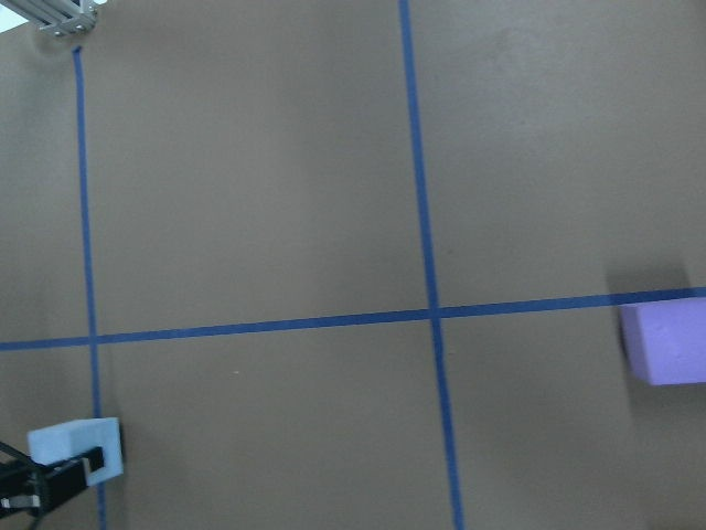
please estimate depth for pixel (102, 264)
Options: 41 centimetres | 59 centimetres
59 centimetres
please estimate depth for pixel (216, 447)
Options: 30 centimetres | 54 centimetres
54 centimetres
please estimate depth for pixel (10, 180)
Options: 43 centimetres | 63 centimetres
63 centimetres
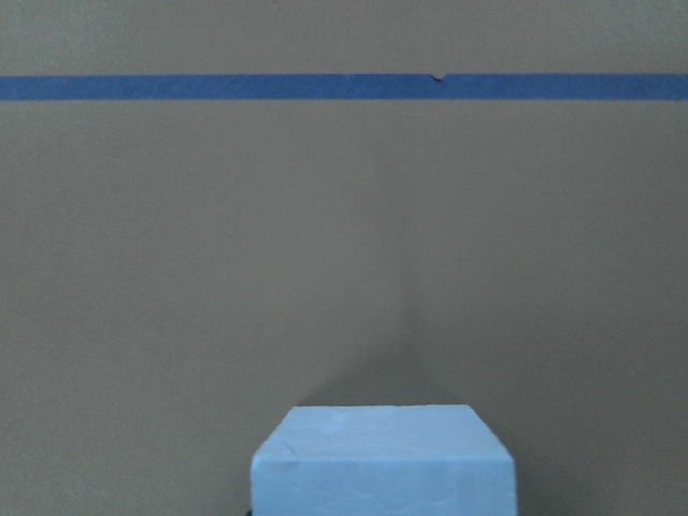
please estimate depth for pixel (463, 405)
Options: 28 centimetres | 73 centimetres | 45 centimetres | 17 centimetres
17 centimetres
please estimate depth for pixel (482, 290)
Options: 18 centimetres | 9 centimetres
18 centimetres
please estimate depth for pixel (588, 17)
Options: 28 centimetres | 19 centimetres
19 centimetres
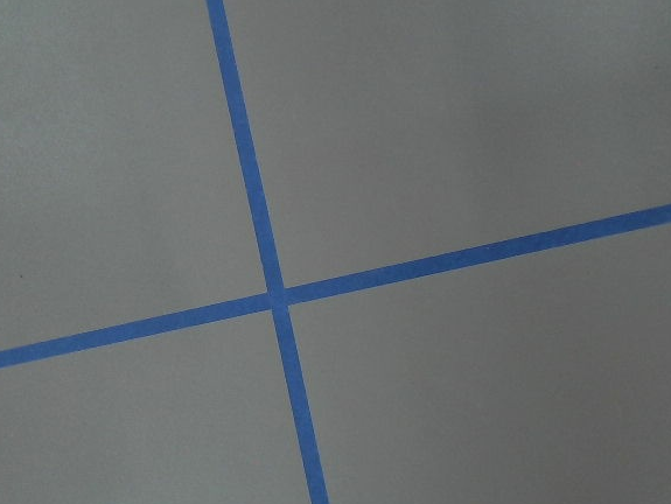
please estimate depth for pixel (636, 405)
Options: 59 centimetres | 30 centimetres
30 centimetres
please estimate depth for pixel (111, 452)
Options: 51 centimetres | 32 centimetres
32 centimetres
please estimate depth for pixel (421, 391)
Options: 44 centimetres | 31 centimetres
31 centimetres
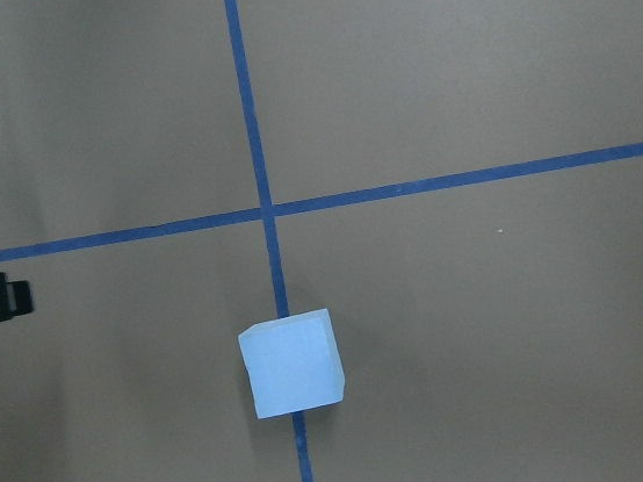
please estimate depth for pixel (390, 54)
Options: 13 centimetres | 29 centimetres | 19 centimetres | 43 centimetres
43 centimetres
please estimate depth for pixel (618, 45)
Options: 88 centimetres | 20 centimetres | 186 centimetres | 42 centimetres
42 centimetres
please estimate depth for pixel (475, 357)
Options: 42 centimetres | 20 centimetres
42 centimetres
